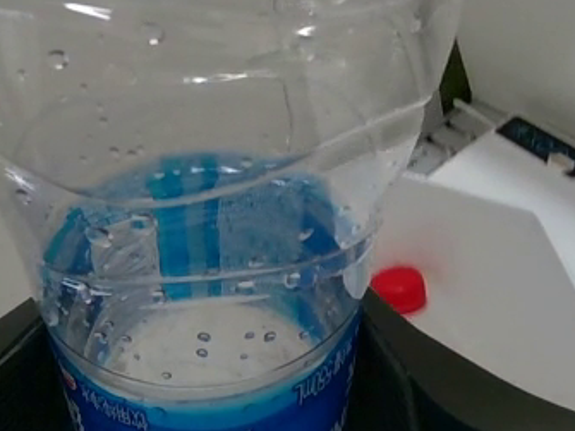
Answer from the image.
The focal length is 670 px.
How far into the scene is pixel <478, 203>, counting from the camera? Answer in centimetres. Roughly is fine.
33
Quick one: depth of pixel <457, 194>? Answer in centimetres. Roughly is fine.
33
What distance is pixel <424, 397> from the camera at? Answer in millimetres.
82
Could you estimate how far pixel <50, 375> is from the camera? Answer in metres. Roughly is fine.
0.11
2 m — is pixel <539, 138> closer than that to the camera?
Yes
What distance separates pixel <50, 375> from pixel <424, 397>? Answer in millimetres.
66
